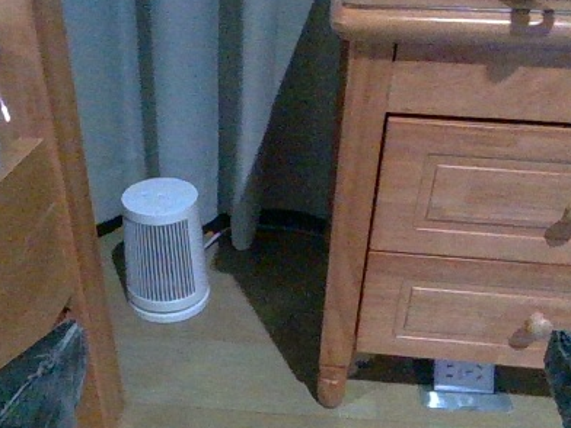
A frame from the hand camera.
A ruler laid along the small white heater would read about 0.23 meters.
In the real scene, the small white heater near (163, 248) and the power strip near (459, 377) are separated by 0.46 meters, point to point.
For the small white heater, the width is 0.12 meters.
The small white heater lies at roughly 0.86 meters from the camera.
